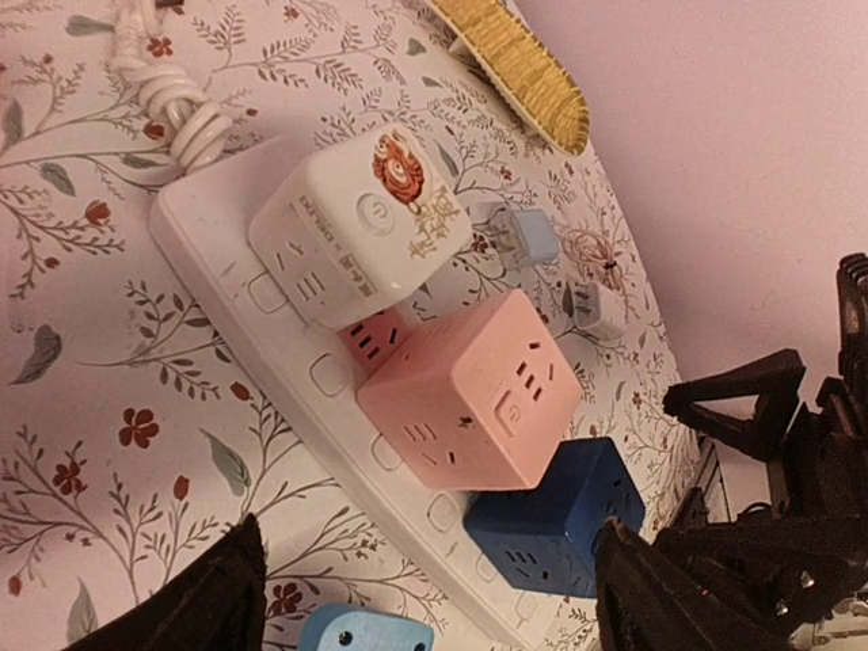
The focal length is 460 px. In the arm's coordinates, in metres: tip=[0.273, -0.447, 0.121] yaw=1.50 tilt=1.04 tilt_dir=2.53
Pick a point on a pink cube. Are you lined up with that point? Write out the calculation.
Pink cube: at (475, 400)
Going straight down, the gripper lands at: (255, 518)
Offset right in the image: about 0.040 m
Offset up in the image: about 0.045 m
Image right, in the arm's axes = (cos(yaw), sin(yaw)) = (cos(1.50), sin(1.50)) = (0.071, 0.997)
Image up, in the arm's axes = (-sin(yaw), cos(yaw)) = (-0.997, 0.071)
Move = offset right * image right + offset up * image up = 0.040 * (0.071, 0.997) + 0.045 * (-0.997, 0.071) = (-0.042, 0.043) m
Target = tip + move = (0.273, -0.447) + (-0.042, 0.043) = (0.231, -0.404) m
Length of the move = sqrt((-0.042)^2 + 0.043^2) = 0.060 m
Lined up (within 0.02 m)? 0.060 >= 0.02, so no
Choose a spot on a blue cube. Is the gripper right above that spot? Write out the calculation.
Blue cube: at (537, 535)
Going straight down, the gripper lands at: (255, 518)
Offset right in the image: about 0.093 m
Offset up in the image: about -0.004 m
Image right, in the arm's axes = (cos(yaw), sin(yaw)) = (cos(1.50), sin(1.50)) = (0.071, 0.997)
Image up, in the arm's axes = (-sin(yaw), cos(yaw)) = (-0.997, 0.071)
Move = offset right * image right + offset up * image up = 0.093 * (0.071, 0.997) + (-0.004) * (-0.997, 0.071) = (0.011, 0.092) m
Target = tip + move = (0.273, -0.447) + (0.011, 0.092) = (0.284, -0.355) m
Length of the move = sqrt(0.011^2 + 0.092^2) = 0.093 m
Lined up (within 0.02 m)? 0.093 >= 0.02, so no
